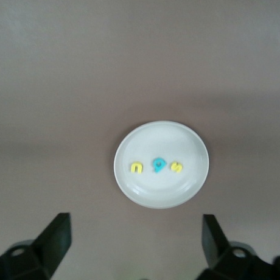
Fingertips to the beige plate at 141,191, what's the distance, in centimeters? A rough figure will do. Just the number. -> 36
